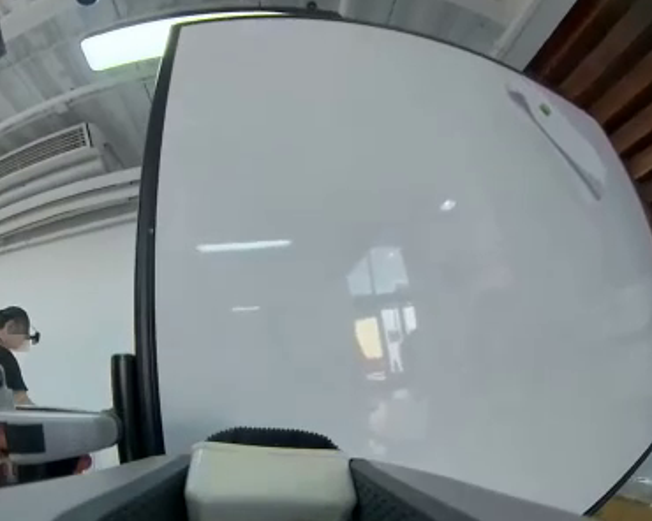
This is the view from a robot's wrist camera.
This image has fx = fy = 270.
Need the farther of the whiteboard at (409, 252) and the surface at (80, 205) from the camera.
It's the surface at (80, 205).
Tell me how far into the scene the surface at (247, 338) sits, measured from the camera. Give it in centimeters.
20.7 cm.
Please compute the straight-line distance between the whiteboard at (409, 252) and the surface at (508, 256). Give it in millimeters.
Best guess: 147 mm.
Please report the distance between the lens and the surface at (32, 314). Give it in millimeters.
The depth is 1473 mm.
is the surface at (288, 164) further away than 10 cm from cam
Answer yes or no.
yes
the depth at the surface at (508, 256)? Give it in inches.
Maybe 12.6 in.
